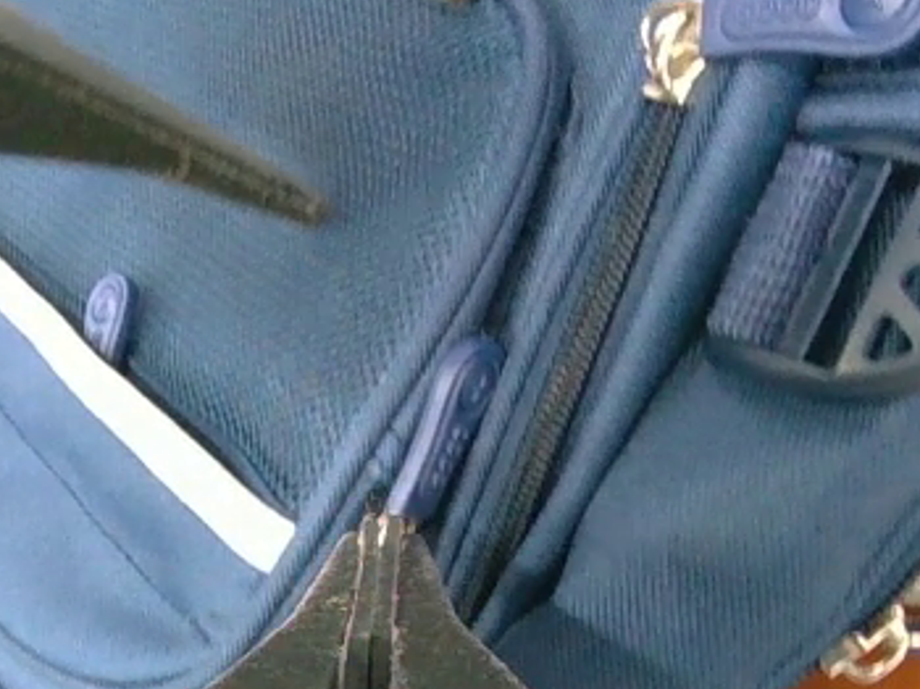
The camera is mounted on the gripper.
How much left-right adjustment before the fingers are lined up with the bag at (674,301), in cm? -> right by 4.1
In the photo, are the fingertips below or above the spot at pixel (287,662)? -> above
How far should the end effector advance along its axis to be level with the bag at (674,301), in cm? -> 2.4
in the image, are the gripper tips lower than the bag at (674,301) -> yes
